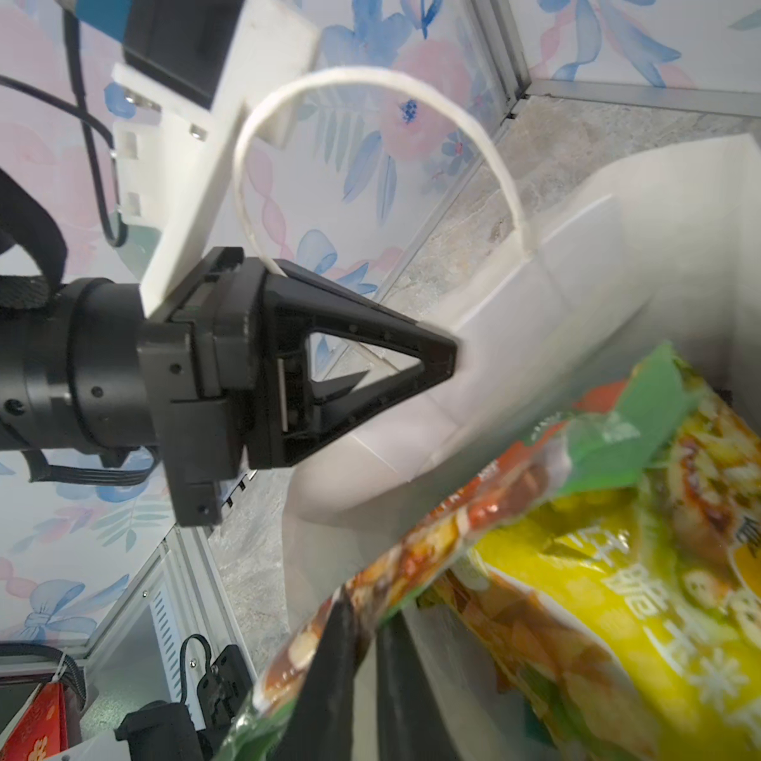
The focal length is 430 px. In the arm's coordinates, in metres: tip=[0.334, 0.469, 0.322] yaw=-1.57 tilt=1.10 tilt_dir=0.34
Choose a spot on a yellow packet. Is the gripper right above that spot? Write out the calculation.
Yellow packet: pixel (678, 594)
Spot straight below the gripper: (508, 634)
Gap right in the image ~ 0.061 m
Gap up in the image ~ 0.009 m
Image right, in the arm's axes = (cos(yaw), sin(yaw)) = (cos(-1.57), sin(-1.57)) = (0.001, -1.000)
Image up, in the arm's axes = (-sin(yaw), cos(yaw)) = (1.000, 0.001)
Move = gap right * image right + gap up * image up = 0.061 * (0.001, -1.000) + 0.009 * (1.000, 0.001) = (0.009, -0.061) m
Goal = tip + move = (0.334, 0.469) + (0.009, -0.061) = (0.343, 0.408) m
Distance to move = sqrt(0.009**2 + (-0.061)**2) = 0.062 m
Lined up (within 0.02 m)? 0.062 >= 0.02, so no
